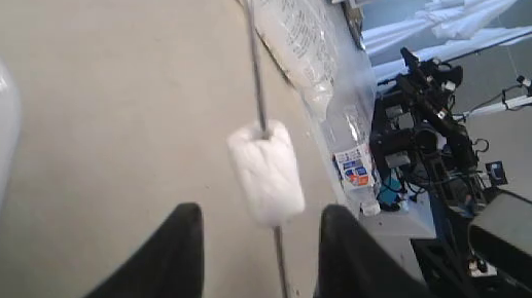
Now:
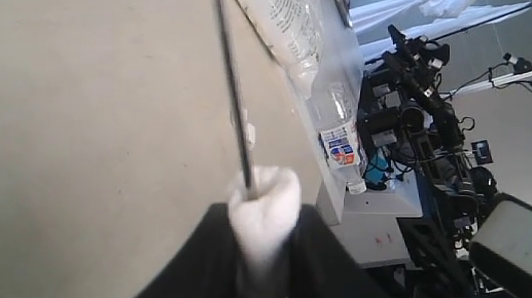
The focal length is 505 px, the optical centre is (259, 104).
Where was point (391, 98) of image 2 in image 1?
[404, 119]
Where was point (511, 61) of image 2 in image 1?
[525, 83]
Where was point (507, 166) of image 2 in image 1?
[523, 190]
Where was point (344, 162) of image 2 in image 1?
[358, 184]
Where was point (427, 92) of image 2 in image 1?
[440, 114]
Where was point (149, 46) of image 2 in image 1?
[176, 74]
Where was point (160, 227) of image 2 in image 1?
hidden
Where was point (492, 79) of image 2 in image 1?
[505, 101]
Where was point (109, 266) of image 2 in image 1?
hidden
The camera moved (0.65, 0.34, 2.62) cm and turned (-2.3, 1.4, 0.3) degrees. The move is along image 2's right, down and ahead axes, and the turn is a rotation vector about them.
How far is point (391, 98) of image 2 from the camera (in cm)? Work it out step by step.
In image 1: (404, 119)
Lens distortion: small
With the camera's turn undone = (404, 119) rotated by (2.3, -1.4, -0.3) degrees = (391, 98)
Shift in x = 391 - 391 = 0 px, too small to triangulate
Estimated depth ≈ 159.3 cm
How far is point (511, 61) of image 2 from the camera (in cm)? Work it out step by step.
In image 1: (525, 83)
Lens distortion: small
With the camera's turn undone = (525, 83) rotated by (2.3, -1.4, -0.3) degrees = (510, 62)
Shift in x = 510 - 511 = -1 px, too small to triangulate
Estimated depth ≈ 160.5 cm
